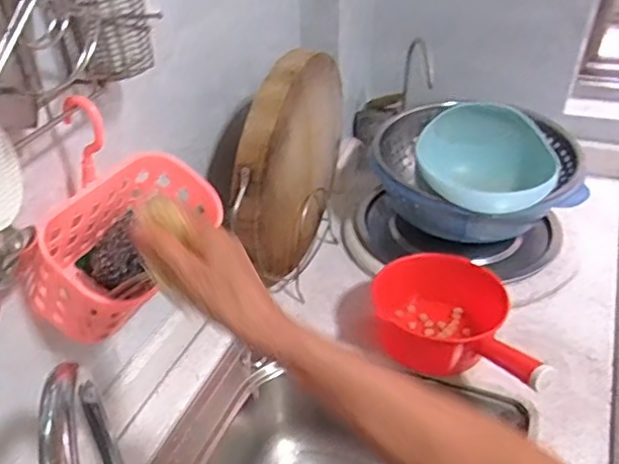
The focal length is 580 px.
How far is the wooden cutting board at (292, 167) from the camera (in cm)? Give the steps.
Opposite edges: (321, 51), (267, 285)
Actual size ≈ 34.8 cm
Apparent size = √((321 - 267)² + (285 - 51)²) = 240 px
Distance from the camera = focal length · actual size / apparent size = 580 · 34.8 / 240 = 84.1 cm
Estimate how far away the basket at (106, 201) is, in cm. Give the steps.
Opposite edges: (179, 158), (62, 336)
Actual size ≈ 20.1 cm
Apparent size = √((179 - 62)² + (336 - 158)²) = 213 px
Distance from the camera = focal length · actual size / apparent size = 580 · 20.1 / 213 = 54.7 cm
